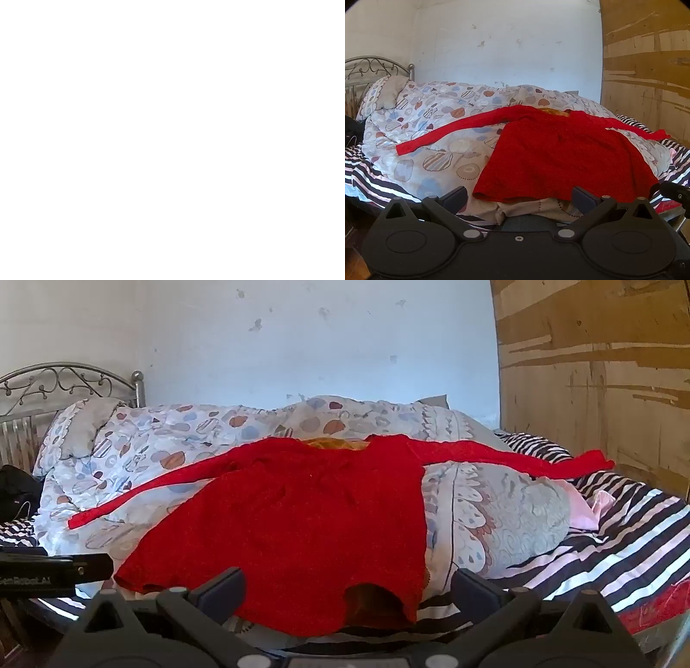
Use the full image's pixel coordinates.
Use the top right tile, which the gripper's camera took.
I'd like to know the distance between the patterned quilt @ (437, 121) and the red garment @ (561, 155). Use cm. 49.6 centimeters.
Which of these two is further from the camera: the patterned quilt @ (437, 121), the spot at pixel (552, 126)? The patterned quilt @ (437, 121).
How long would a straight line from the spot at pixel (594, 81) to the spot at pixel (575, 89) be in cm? 26.5 centimeters.
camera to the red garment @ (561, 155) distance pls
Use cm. 34.9 centimeters.
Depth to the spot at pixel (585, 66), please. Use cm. 157.1 centimeters.
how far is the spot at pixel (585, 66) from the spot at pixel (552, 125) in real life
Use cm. 152.9 centimeters.
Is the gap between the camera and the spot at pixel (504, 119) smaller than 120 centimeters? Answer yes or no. Yes.
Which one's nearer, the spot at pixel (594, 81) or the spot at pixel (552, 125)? The spot at pixel (552, 125).
